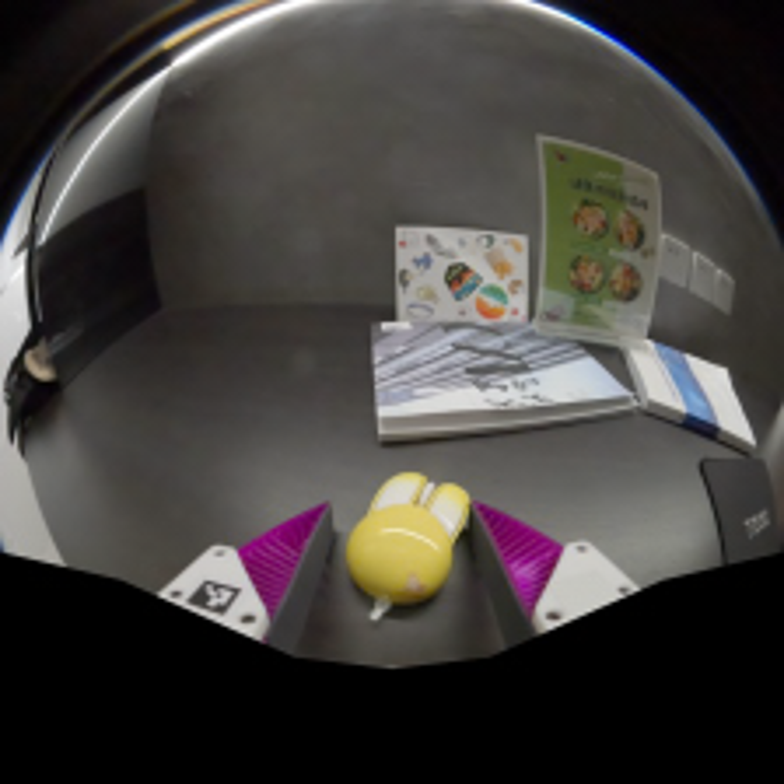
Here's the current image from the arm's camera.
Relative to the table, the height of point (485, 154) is 28.4 cm.
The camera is 19.0 cm above the table.
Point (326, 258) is 8.9 cm above the table.
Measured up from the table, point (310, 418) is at 0.0 cm.
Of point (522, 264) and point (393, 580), point (393, 580) is lower.
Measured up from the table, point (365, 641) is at 0.0 cm.
